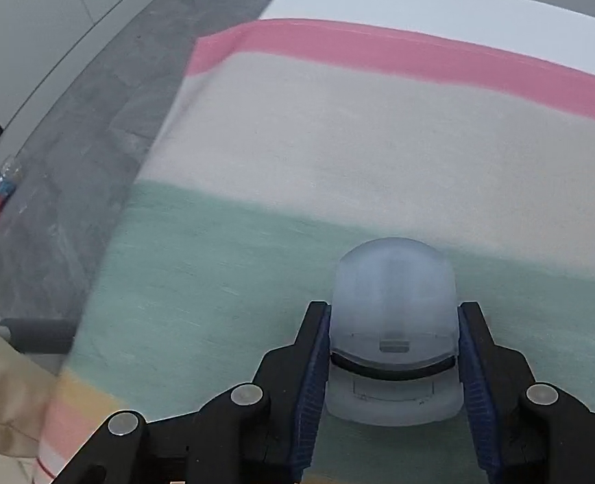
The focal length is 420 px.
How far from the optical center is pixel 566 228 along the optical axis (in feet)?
0.44

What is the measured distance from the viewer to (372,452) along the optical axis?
11.6cm

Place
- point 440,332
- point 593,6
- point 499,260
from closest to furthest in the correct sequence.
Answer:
1. point 440,332
2. point 499,260
3. point 593,6

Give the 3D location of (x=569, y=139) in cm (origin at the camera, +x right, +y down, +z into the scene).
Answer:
(11.6, -4.4, 15.0)

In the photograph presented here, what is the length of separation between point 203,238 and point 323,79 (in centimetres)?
9.1

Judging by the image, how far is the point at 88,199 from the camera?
79.6 centimetres

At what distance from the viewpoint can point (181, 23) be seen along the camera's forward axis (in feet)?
3.31

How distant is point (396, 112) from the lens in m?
0.17

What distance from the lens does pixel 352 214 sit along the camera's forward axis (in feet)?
0.50

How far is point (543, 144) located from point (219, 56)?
0.17 m

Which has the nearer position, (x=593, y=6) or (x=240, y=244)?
(x=240, y=244)

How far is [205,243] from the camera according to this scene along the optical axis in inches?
6.20

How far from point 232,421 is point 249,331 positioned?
6.7cm

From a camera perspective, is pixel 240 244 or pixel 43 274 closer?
pixel 240 244

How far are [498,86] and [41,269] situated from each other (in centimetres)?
86.2

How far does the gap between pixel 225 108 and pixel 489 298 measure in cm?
13.9

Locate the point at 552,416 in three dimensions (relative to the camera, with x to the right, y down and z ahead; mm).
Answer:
(44, 33, 61)

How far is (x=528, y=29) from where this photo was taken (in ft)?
0.60

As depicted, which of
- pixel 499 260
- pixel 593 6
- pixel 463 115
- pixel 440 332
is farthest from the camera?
pixel 593 6

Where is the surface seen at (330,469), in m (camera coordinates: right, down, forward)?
(0.007, 0.070, 0.116)

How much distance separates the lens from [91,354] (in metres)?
0.14

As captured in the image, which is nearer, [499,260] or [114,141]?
[499,260]

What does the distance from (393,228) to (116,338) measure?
111 millimetres
